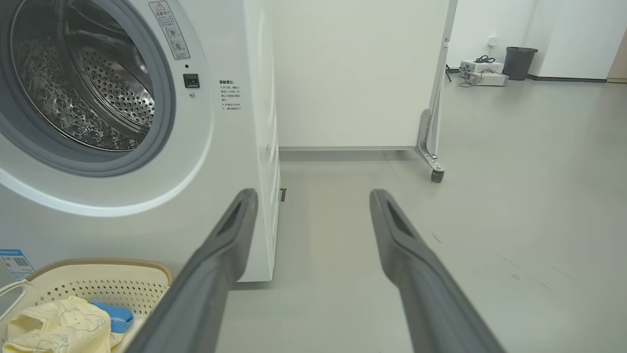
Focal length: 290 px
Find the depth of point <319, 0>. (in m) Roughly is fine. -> around 0.97 m
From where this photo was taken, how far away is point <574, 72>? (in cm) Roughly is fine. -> around 281 cm
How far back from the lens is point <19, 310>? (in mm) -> around 458 mm
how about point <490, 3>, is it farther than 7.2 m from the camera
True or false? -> false
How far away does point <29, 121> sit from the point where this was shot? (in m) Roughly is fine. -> around 0.50 m
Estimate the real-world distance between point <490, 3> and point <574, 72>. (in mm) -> around 1058 mm
